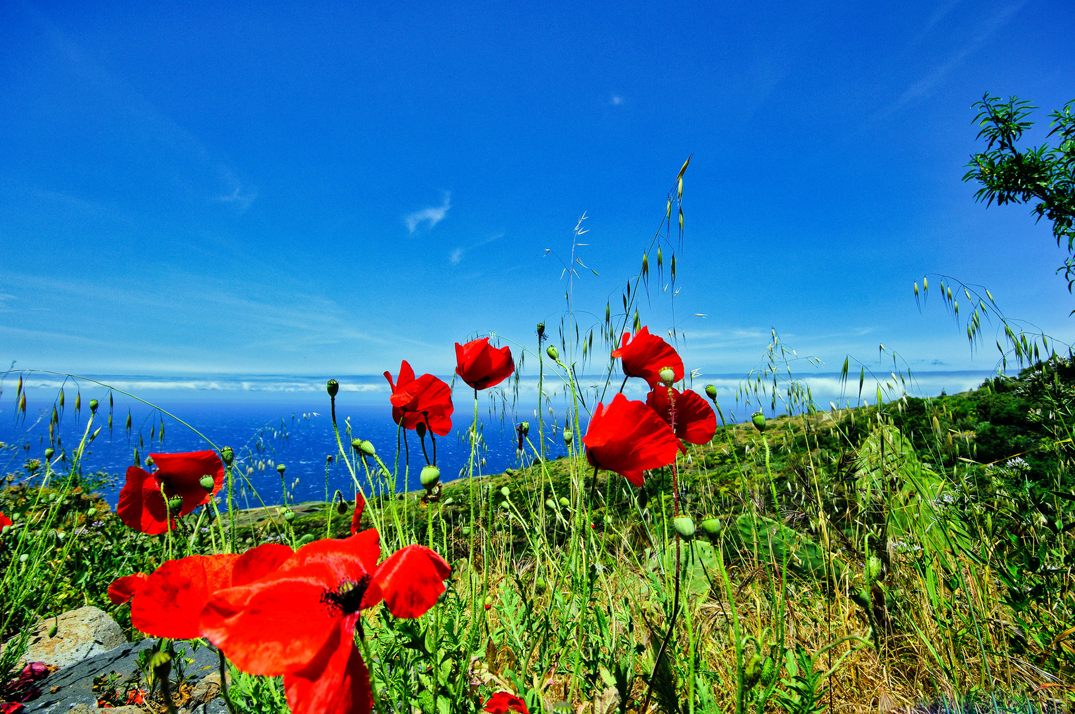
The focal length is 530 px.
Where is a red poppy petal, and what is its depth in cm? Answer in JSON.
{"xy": [274, 619], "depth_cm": 14.0}
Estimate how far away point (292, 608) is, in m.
0.14
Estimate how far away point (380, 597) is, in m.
0.15
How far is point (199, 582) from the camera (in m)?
0.17
